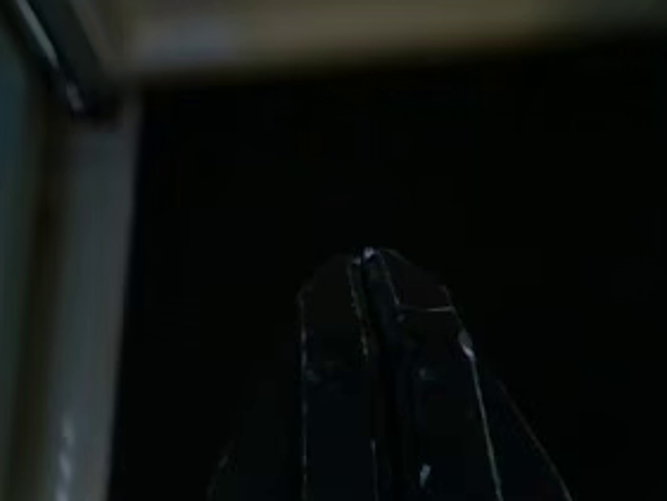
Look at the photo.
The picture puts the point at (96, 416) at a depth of 692 mm.
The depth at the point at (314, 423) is 78 mm.
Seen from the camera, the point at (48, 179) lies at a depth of 734 mm.
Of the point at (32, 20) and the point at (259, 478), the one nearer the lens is the point at (259, 478).
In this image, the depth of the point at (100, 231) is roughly 733 mm.
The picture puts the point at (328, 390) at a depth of 81 mm.
